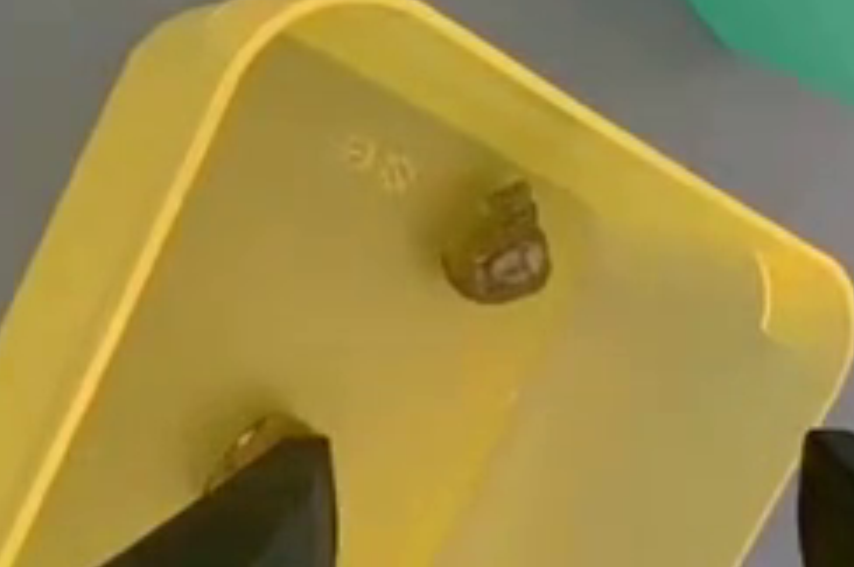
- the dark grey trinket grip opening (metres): 0.02
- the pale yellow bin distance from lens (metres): 0.24
